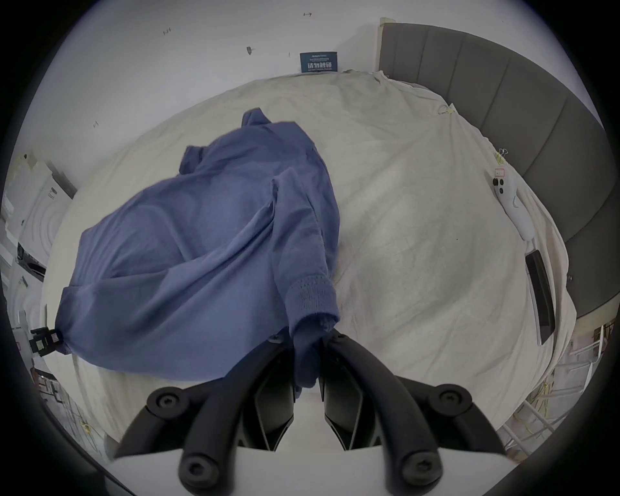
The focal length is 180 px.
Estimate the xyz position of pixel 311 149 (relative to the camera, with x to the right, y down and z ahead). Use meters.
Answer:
(0.001, -0.137, 0.232)

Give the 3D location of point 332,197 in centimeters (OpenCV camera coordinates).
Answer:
(2.5, -5.6, 19.7)

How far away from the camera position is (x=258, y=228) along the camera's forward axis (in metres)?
0.178

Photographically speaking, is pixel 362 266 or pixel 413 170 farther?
pixel 413 170

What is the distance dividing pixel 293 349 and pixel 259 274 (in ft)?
0.289

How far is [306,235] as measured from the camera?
0.139m

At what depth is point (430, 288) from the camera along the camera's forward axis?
15.6 centimetres

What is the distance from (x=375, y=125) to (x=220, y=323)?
37.4 cm

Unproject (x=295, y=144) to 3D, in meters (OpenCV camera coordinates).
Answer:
(-0.020, -0.146, 0.231)

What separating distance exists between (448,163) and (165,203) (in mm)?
450

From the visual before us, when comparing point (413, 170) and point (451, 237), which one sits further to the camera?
point (413, 170)

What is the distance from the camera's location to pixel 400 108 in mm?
304

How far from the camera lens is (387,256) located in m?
0.174

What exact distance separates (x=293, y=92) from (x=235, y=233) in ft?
1.531

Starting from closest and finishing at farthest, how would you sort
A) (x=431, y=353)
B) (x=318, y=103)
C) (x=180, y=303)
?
(x=431, y=353) < (x=180, y=303) < (x=318, y=103)

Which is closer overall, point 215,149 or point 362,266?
point 362,266

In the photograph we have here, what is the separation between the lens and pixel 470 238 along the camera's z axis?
0.563 ft

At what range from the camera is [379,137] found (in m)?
0.252

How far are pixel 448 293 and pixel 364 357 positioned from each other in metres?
0.145

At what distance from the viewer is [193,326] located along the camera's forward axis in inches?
5.80

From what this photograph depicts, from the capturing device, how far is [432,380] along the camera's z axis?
11.8 centimetres

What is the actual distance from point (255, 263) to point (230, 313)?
5.3 cm

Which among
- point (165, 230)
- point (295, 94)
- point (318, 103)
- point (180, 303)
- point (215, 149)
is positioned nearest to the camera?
point (180, 303)
